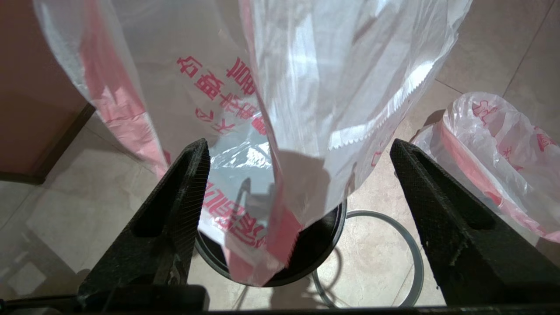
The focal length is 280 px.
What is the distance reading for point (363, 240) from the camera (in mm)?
664

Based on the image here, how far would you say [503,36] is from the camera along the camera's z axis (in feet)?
2.377

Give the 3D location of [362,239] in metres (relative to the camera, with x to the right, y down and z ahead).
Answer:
(0.192, 0.194, 0.665)

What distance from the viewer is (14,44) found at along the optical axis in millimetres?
539

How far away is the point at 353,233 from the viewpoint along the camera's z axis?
26.34 inches

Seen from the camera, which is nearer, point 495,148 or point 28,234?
point 495,148

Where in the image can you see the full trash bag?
(495, 152)

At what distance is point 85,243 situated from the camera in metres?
0.697

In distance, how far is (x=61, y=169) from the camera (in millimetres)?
740

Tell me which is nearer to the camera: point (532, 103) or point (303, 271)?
point (303, 271)

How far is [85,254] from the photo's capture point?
69.1cm

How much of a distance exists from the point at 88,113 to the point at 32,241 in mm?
355

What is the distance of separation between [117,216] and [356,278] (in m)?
0.611

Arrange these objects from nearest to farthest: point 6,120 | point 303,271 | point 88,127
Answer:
point 303,271 < point 6,120 < point 88,127

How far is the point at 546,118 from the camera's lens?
2.238 ft

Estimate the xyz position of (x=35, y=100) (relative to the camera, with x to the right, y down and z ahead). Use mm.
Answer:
(-559, -129, 625)

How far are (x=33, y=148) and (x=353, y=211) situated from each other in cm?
80.1

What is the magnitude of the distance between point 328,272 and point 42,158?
779mm
